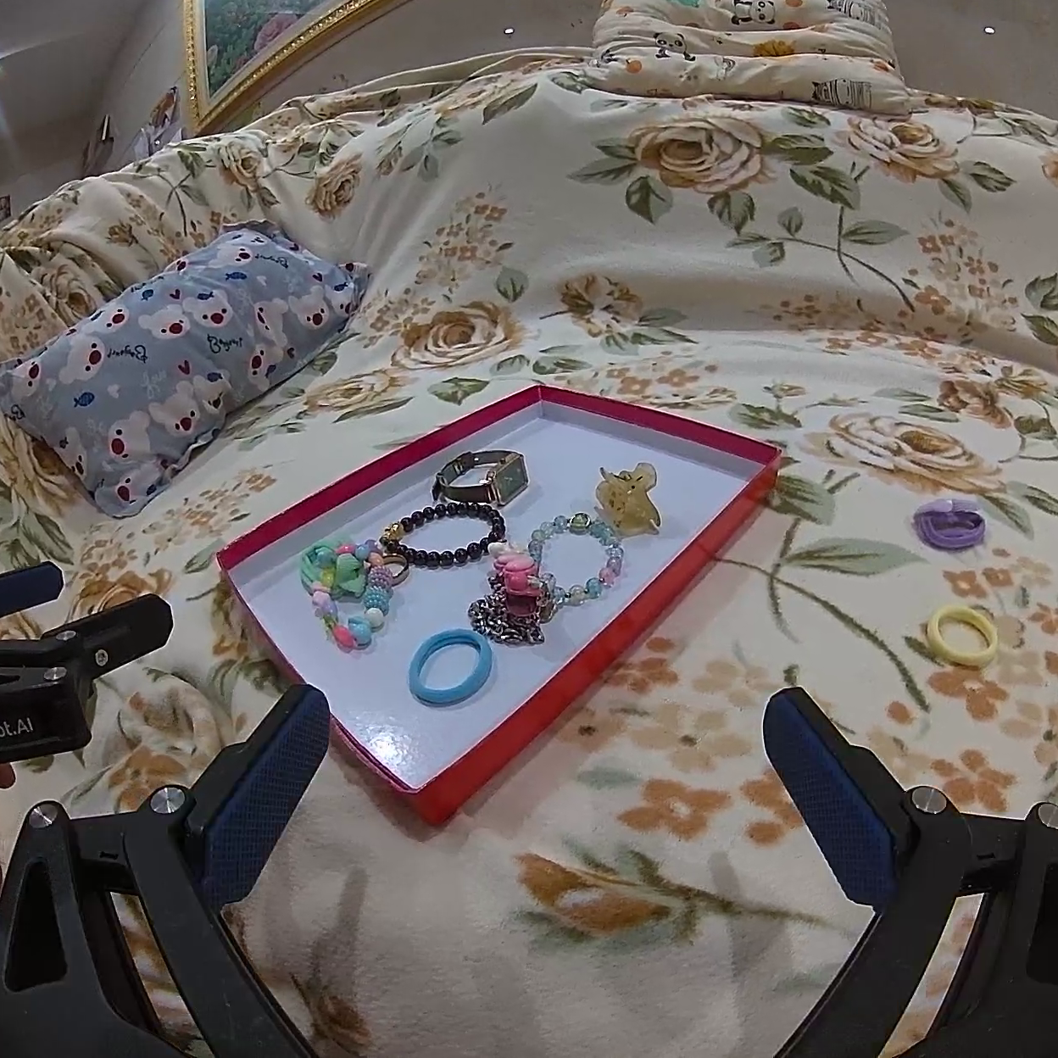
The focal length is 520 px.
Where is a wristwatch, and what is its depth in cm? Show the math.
Location: (506, 478)
Edges: (435, 478), (527, 478)
Size in pixels = 527 − 435 = 92 px
True size ≈ 6.3 cm
Depth = focal length × true size / size in pixels = 520 × 6.3 / 92 = 35.6 cm
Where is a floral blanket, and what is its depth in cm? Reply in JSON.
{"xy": [954, 297], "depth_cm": 40.0}
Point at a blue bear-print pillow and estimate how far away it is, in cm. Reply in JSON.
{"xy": [143, 382], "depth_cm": 48.3}
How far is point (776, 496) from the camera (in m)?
0.31
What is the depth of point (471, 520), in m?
0.32
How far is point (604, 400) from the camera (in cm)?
38.5
